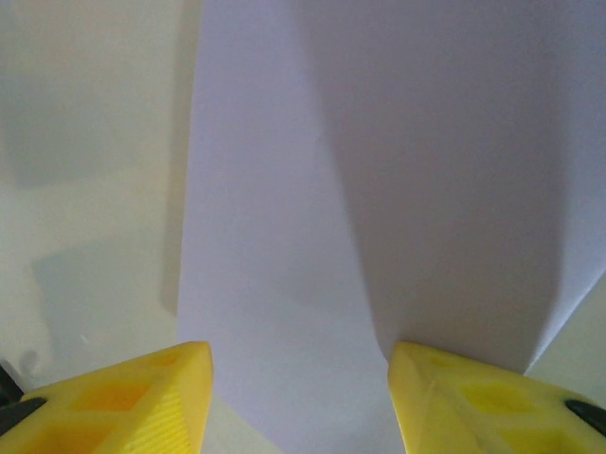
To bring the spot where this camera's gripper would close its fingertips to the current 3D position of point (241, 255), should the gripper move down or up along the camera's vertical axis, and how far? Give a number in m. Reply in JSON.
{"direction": "up", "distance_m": 0.025}

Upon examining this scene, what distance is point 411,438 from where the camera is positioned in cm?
8.4

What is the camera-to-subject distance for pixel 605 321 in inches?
2.54

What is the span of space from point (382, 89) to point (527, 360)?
0.061m

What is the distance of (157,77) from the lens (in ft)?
0.362

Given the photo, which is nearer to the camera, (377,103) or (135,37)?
(377,103)

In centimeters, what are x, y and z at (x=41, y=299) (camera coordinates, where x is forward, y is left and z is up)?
(23.7, 16.7, -4.7)

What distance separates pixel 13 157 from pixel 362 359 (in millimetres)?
203

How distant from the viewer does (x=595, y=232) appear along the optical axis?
0.197ft

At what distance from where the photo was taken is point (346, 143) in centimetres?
8.1

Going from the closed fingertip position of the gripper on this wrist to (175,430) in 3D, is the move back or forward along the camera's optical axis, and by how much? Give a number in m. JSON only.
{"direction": "back", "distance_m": 0.024}

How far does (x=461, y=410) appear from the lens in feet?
0.200

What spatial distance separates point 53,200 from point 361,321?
0.165 metres

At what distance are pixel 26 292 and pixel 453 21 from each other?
0.293 m

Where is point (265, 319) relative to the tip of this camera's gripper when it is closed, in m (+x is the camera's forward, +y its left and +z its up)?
(0.021, 0.012, 0.005)

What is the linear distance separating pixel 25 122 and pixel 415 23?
183 millimetres

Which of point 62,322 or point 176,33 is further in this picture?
point 62,322

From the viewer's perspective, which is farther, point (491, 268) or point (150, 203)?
point (150, 203)

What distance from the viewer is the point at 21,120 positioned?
17.3 centimetres

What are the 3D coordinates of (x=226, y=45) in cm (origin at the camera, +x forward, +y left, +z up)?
(9.2, 1.9, 4.5)

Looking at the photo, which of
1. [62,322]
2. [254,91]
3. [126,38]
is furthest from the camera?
[62,322]

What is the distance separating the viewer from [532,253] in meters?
0.066

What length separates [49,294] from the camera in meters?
0.225

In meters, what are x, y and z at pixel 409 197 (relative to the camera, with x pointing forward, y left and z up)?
(0.076, -0.022, 0.006)

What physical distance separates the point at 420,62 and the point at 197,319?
0.111 metres

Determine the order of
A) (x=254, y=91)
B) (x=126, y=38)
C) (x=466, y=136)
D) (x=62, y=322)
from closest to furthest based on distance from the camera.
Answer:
(x=466, y=136), (x=254, y=91), (x=126, y=38), (x=62, y=322)

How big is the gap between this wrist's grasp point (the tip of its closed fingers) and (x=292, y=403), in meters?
0.035
